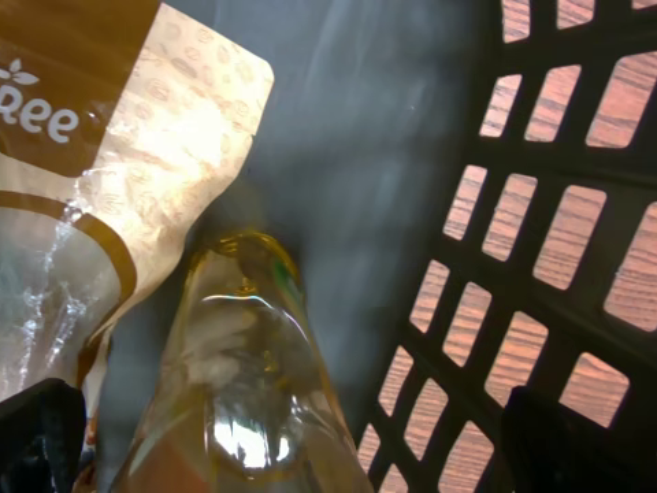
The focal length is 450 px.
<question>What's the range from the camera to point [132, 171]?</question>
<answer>~0.130 meters</answer>
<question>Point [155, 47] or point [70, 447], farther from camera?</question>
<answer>point [155, 47]</answer>
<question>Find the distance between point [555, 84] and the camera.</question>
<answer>~0.133 meters</answer>
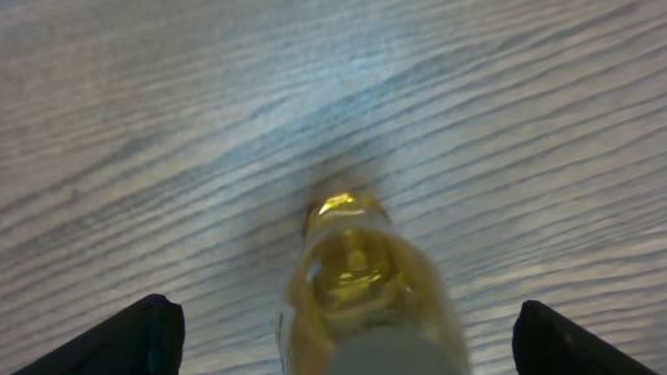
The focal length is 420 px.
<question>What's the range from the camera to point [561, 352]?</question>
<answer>~0.076 meters</answer>
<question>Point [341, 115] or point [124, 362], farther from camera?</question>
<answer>point [341, 115]</answer>
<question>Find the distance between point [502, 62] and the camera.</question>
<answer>~0.214 meters</answer>
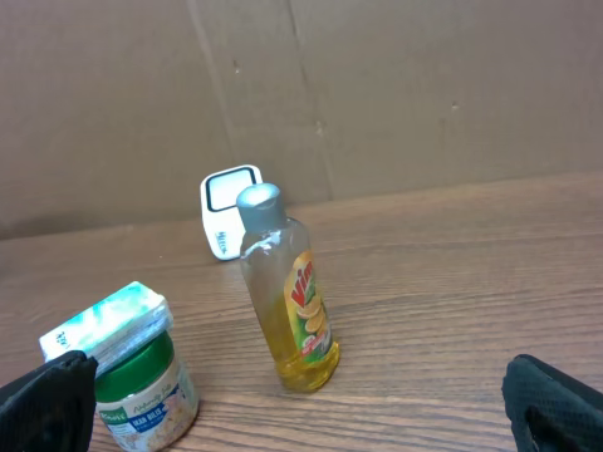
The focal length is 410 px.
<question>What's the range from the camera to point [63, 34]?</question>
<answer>~0.646 meters</answer>
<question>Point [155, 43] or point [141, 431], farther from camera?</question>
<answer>point [155, 43]</answer>
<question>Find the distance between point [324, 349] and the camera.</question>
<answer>~0.320 meters</answer>
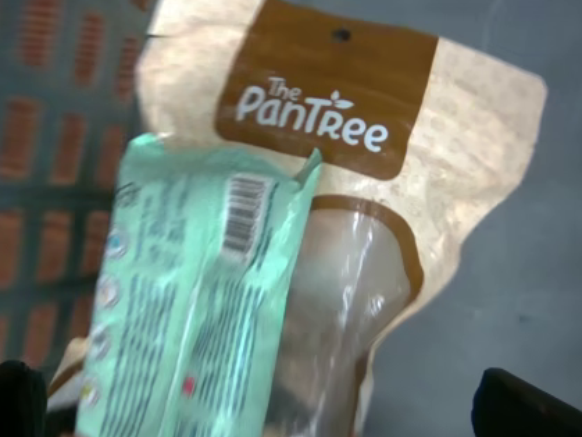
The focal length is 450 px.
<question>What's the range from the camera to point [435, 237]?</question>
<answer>~0.159 meters</answer>
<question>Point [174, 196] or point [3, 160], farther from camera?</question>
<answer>point [174, 196]</answer>
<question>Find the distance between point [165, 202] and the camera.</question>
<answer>~0.157 meters</answer>
